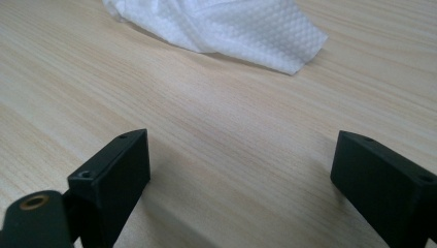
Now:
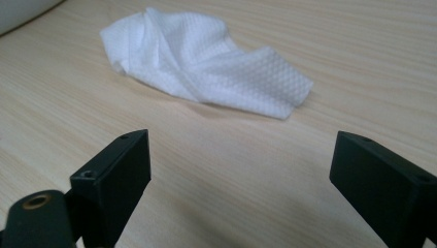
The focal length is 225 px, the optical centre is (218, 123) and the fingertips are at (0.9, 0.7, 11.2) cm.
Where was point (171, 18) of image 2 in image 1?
out of view
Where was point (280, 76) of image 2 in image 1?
[292, 26]
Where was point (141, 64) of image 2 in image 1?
[138, 5]
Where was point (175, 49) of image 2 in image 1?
out of view
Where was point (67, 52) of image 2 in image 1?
out of view
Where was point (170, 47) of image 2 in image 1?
out of view
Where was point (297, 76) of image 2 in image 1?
[310, 28]
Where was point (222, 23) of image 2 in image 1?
out of view
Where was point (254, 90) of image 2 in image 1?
[261, 42]
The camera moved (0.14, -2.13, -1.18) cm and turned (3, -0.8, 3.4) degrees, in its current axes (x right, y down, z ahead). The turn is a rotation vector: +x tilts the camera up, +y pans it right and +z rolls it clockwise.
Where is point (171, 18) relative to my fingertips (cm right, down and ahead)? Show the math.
In image 1: out of view, so can't triangulate
Depth ≈ 17.5 cm
Right of the camera = (x − centre x) × depth ÷ focal length = (171 − 218) × 17.5 ÷ 225 = -3.7 cm
Down from the camera = (y − centre y) × depth ÷ focal length = (18 − 123) × 17.5 ÷ 225 = -8.2 cm
From the fingertips = (right, down, depth) − fingertips = (-3.7, -8.2, 17.5) − (0.9, 0.7, 11.2) = (-4.6, -8.9, 6.3) cm
Between the fingers? no
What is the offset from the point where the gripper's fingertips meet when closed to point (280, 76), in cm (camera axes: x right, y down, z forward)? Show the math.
In image 1: (292, 26)
Lens distortion: small
With the camera's turn undone = (292, 26) rotated by (-3, 0.8, -3.4) degrees = (288, 35)
Disparity in y = 35 − 76 = -41 px
Pixels from centre = 35 − 123 = -88 px
Depth = (focal length × move down − pixels from centre × move ahead) ÷ disparity = (225 × (-2.13) − (-88) × (-1.18)) ÷ (-41) = (-479.25 − 103.84) ÷ (-41) = -583.09 ÷ (-41) = 14.2 cm
Right of the camera = (x − centre x) × depth ÷ focal length = (280 − 218) × 14.2 ÷ 225 = 3.9 cm
Down from the camera = (y − centre y) × depth ÷ focal length = (76 − 123) × 14.2 ÷ 225 = -3.0 cm
From the fingertips = (right, down, depth) − fingertips = (3.9, -3.0, 14.2) − (0.9, 0.7, 11.2) = (3.0, -3.7, 3.0) cm
Between the fingers? no
